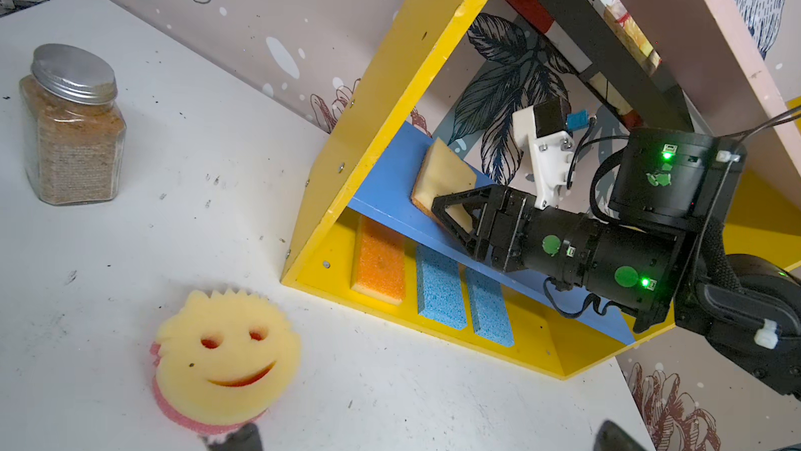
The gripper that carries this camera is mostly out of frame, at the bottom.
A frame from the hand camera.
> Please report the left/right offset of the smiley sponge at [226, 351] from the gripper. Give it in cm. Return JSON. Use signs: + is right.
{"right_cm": -15.6}
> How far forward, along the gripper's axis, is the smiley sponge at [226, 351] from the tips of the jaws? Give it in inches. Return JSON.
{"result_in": 5.7}
